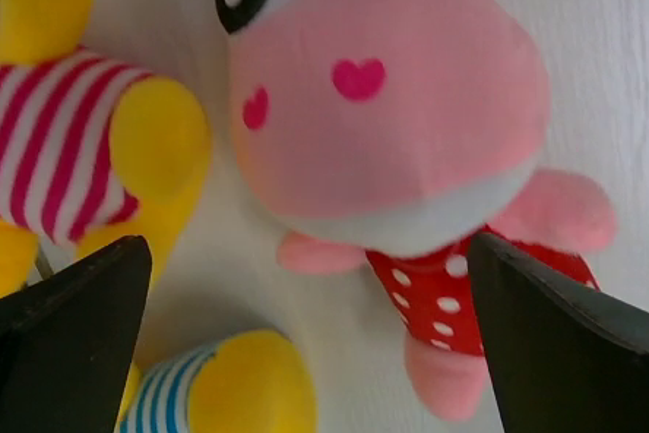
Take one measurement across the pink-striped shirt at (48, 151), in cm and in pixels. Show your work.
Actual size ~ 6.2 cm
Endpoints: (42, 234), (55, 61)
Apparent size = sqrt((55 - 42)**2 + (234 - 61)**2) = 173 px
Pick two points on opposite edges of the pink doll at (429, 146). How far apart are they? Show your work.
Actual size ~ 9.4 cm
Endpoints: (284, 222), (549, 85)
Apparent size = sqrt((549 - 284)**2 + (222 - 85)**2) = 298 px
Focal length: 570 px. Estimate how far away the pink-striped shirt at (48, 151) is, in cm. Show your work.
Distance from the camera = focal length * actual size / apparent size = 570 * 6.2 / 173 = 20.4 cm
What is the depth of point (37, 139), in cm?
19.6
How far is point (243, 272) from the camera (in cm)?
28.4
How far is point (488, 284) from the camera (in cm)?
13.1
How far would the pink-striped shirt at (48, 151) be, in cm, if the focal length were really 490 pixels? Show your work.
Distance from the camera = focal length * actual size / apparent size = 490 * 6.2 / 173 = 17.6 cm
